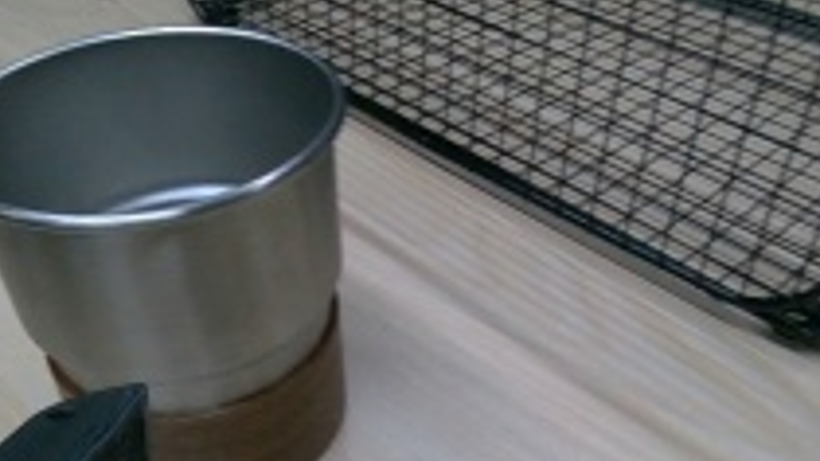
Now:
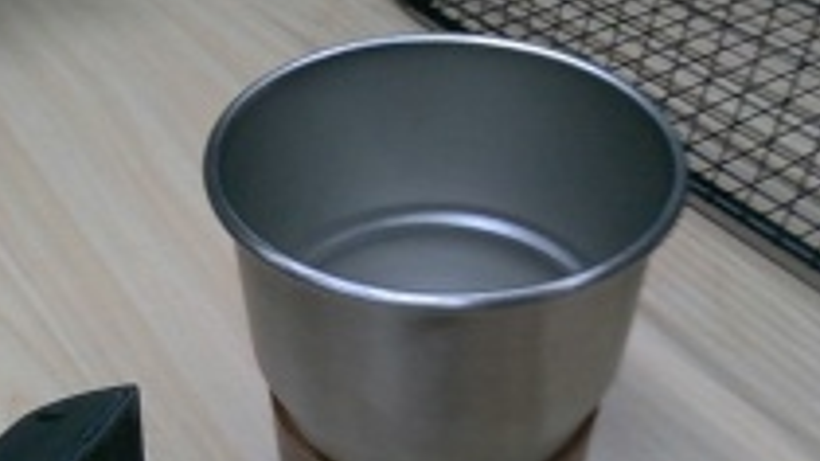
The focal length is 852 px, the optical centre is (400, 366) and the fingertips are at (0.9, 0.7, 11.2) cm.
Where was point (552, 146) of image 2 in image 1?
[267, 114]
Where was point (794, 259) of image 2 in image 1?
[542, 209]
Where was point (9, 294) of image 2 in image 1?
out of view
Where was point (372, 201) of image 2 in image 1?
[121, 182]
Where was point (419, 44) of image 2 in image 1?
[138, 38]
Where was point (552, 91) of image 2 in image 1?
[249, 66]
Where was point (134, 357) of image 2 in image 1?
out of view
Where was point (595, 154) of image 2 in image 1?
[298, 114]
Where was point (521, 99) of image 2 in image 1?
[227, 77]
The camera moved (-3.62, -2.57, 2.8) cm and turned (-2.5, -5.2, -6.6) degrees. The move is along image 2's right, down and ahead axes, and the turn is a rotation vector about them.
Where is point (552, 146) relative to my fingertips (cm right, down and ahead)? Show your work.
In image 1: (267, 114)
Lens distortion: small
Without the rotation = (267, 114) rotated by (2.5, 5.2, 6.6) degrees = (376, 66)
Parallax in x = 376 - 552 = -176 px
Pixels from centre = 376 - 400 = -24 px
Depth = (focal length * move right - pixels from centre * move ahead) / parallax = (852 * (-3.62) - (-24) * 2.8) / (-176) = (-3084.24 - (-67.2)) / (-176) = -3017.04 / (-176) = 17.1 cm
Right of the camera = (x - centre x) * depth / focal length = (552 - 400) * 17.1 / 852 = 3.1 cm
Down from the camera = (y - centre y) * depth / focal length = (146 - 366) * 17.1 / 852 = -4.4 cm
From the fingertips = (right, down, depth) - fingertips = (3.1, -4.4, 17.1) - (0.9, 0.7, 11.2) = (2.2, -5.1, 5.9) cm
If I closed now, would that point be between the fingertips? no
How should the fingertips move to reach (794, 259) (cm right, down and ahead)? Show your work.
In image 1: (542, 209)
Lens distortion: small
Without the rotation = (542, 209) rotated by (2.5, 5.2, 6.6) degrees = (644, 189)
Parallax in x = 644 - 794 = -150 px
Pixels from centre = 644 - 400 = 244 px
Depth = (focal length * move right - pixels from centre * move ahead) / parallax = (852 * (-3.62) - 244 * 2.8) / (-150) = (-3084.24 - 683.2) / (-150) = -3767.44 / (-150) = 25.1 cm
Right of the camera = (x - centre x) * depth / focal length = (794 - 400) * 25.1 / 852 = 11.6 cm
Down from the camera = (y - centre y) * depth / focal length = (259 - 366) * 25.1 / 852 = -3.2 cm
From the fingertips = (right, down, depth) - fingertips = (11.6, -3.2, 25.1) - (0.9, 0.7, 11.2) = (10.7, -3.9, 13.9) cm
If I closed now, would that point be between the fingertips? no
